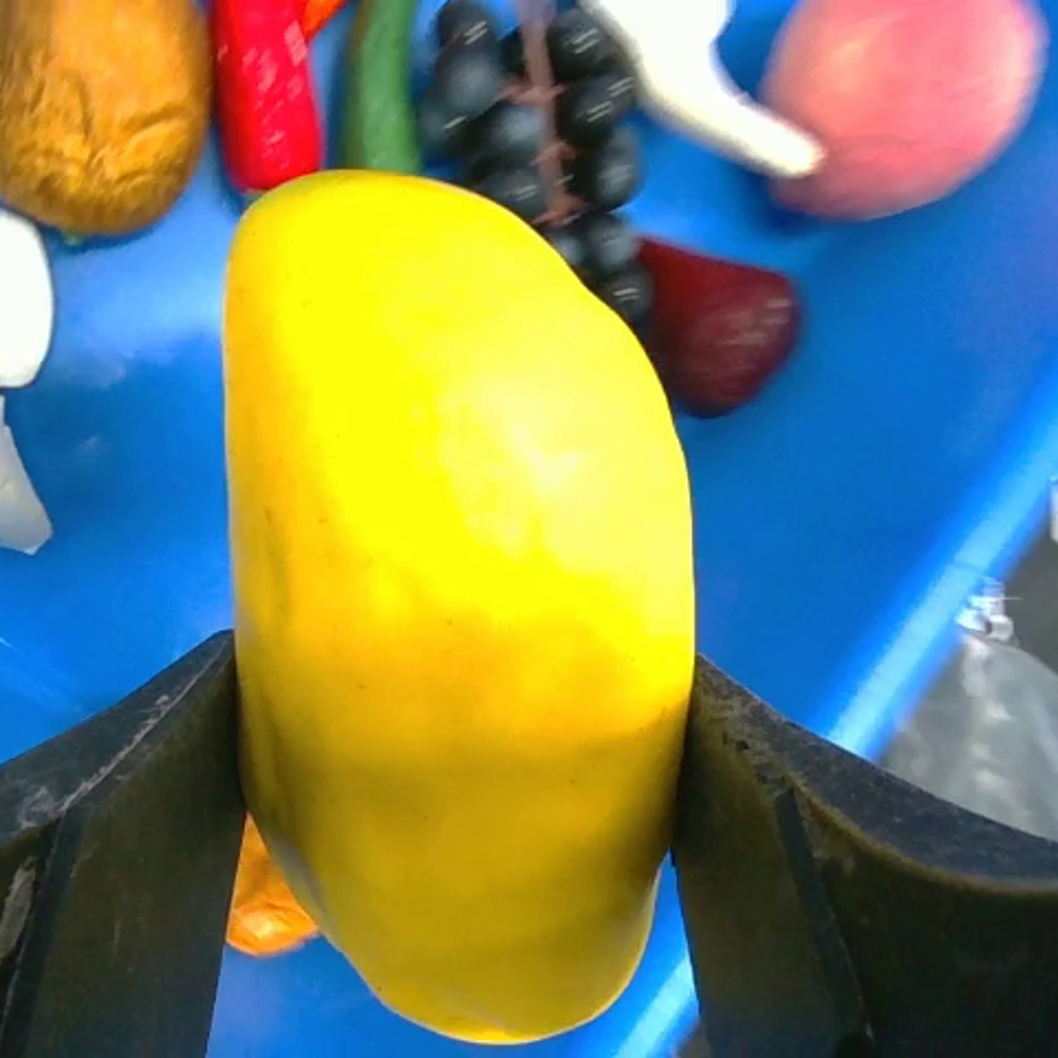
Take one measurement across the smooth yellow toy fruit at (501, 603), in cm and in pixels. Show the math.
Physical size ~ 5.4 cm
Endpoints: (237, 615), (693, 595)
Size in pixels = sqrt((693 - 237)**2 + (615 - 595)**2) = 456 px
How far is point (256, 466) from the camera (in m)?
0.106
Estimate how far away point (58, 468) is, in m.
0.261
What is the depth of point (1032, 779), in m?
0.392
